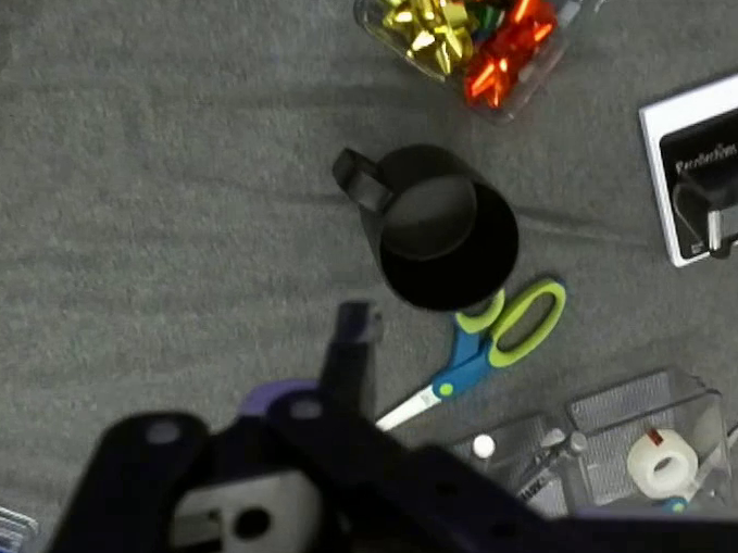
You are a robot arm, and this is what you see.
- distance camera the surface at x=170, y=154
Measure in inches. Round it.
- 20 in
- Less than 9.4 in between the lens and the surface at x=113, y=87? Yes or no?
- no
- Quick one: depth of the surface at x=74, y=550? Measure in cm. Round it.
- 9 cm
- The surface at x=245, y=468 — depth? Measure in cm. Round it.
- 11 cm
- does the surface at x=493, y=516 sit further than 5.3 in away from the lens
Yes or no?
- no
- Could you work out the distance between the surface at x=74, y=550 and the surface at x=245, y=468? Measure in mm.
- 27 mm
